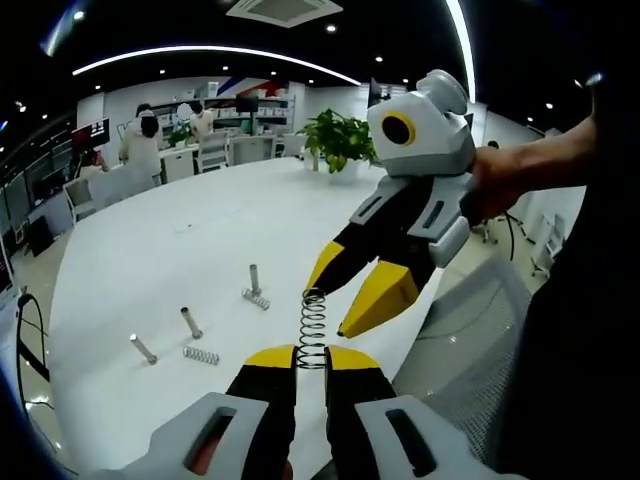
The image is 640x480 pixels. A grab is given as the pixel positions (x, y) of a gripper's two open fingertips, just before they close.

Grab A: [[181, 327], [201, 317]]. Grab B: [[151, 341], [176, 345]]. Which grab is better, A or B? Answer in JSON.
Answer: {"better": "A", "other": "misses"}

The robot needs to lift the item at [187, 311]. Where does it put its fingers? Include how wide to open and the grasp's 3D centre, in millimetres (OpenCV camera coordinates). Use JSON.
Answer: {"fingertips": [[181, 315], [202, 335]], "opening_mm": 53, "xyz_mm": [-168, 102, 239]}

